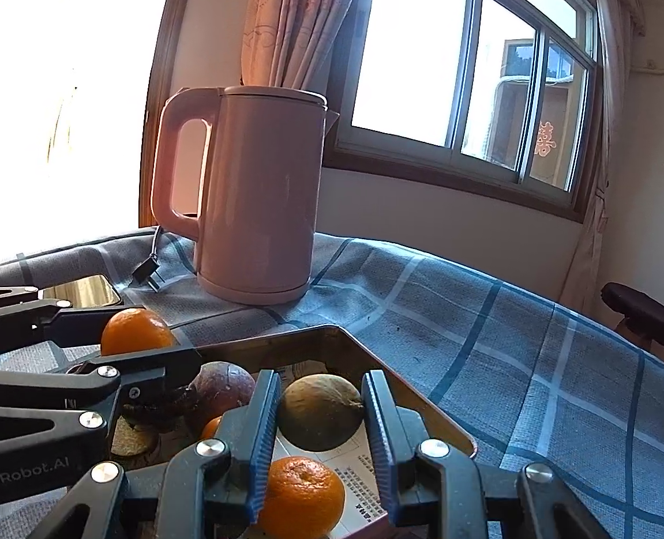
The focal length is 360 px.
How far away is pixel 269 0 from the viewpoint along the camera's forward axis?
0.771 metres

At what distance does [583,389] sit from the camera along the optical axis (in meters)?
0.275

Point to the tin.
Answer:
(413, 402)

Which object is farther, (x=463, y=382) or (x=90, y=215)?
(x=90, y=215)

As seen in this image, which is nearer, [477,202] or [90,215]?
[90,215]

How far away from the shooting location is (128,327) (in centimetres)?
13.4

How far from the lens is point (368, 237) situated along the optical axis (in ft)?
4.267

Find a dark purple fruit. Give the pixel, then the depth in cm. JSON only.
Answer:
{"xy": [222, 388], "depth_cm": 17.8}

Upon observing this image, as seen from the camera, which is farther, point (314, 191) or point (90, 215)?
point (90, 215)

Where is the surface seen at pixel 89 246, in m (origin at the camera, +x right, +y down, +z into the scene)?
(-0.293, -0.032, 0.358)

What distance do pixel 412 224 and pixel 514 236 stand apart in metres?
0.678

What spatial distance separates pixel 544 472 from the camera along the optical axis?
0.060 meters

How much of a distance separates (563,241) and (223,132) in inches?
84.70

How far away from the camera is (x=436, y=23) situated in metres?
1.155

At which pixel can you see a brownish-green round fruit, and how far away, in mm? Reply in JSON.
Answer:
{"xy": [321, 412], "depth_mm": 102}

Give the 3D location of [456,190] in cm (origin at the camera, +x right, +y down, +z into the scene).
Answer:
(51.2, -32.9, 138.0)

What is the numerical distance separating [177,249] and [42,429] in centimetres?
39.2

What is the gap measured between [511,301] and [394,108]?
3.595 ft

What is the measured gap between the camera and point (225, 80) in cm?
90.2

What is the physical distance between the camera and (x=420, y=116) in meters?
1.302
